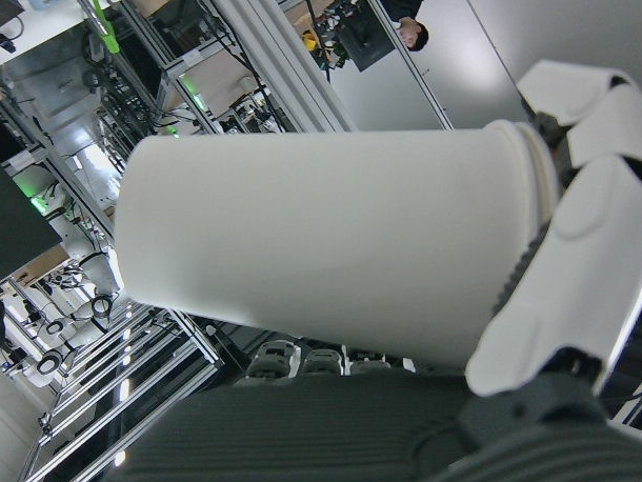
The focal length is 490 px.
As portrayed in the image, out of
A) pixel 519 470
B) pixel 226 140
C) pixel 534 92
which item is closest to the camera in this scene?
pixel 519 470

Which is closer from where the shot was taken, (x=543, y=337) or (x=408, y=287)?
(x=543, y=337)

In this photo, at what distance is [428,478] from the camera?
2.84 inches

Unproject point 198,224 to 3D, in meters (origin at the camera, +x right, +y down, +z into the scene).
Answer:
(-0.032, -0.004, 0.130)

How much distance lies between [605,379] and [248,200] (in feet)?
0.28

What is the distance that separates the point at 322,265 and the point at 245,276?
0.02 metres

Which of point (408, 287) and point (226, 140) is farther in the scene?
point (226, 140)

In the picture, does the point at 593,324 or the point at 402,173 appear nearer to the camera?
the point at 593,324

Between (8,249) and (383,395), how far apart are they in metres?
0.75

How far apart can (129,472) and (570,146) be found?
0.10 metres

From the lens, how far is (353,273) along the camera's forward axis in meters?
0.12

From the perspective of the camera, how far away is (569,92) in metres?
0.10

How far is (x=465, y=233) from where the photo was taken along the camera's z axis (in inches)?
4.28

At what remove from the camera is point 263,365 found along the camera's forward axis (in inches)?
5.53

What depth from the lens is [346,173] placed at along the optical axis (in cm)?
12.0

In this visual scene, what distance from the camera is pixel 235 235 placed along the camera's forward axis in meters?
0.13

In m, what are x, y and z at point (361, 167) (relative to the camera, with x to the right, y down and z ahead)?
(0.010, -0.018, 0.120)

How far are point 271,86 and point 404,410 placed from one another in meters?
0.74

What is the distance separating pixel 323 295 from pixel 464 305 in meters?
0.03

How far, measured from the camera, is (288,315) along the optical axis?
13.0 cm

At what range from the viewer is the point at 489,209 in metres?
0.11

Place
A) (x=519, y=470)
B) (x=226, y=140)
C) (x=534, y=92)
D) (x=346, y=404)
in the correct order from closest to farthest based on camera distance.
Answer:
(x=519, y=470)
(x=346, y=404)
(x=534, y=92)
(x=226, y=140)

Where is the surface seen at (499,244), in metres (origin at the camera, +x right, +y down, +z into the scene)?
(0.039, 0.001, 0.107)
